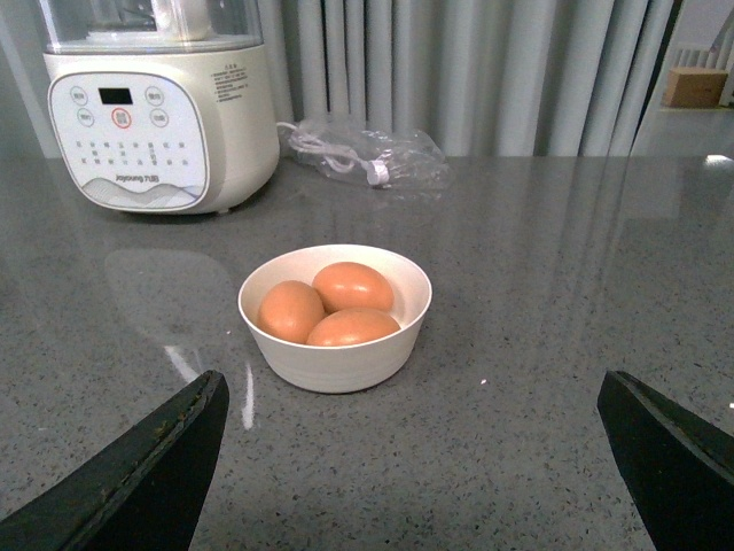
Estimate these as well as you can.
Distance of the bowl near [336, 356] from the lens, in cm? 24 cm
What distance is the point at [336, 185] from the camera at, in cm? 59 cm
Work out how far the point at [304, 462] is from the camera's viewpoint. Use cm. 23 cm
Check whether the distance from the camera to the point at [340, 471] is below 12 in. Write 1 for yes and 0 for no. 1
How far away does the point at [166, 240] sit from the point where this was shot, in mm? 457 mm
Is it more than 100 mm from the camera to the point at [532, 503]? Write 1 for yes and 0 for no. 1
